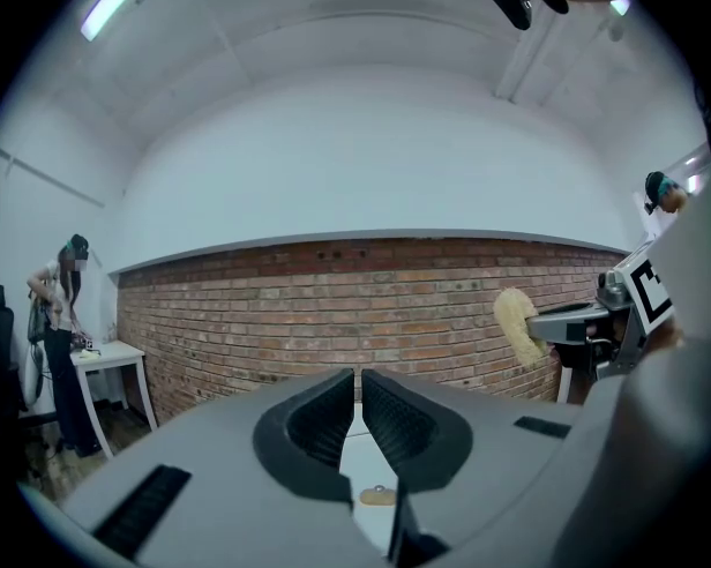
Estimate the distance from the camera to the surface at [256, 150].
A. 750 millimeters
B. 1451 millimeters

A

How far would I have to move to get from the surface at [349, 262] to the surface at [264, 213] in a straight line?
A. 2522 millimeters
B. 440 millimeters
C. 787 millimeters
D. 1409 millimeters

B

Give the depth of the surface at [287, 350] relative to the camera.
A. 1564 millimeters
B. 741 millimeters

B

